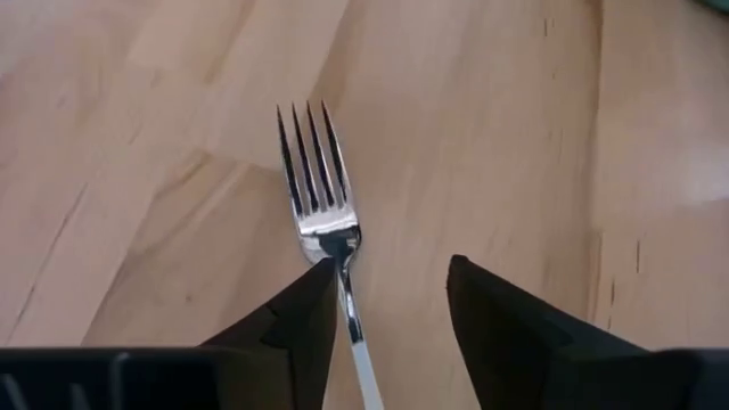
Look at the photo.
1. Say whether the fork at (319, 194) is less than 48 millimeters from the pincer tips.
nope
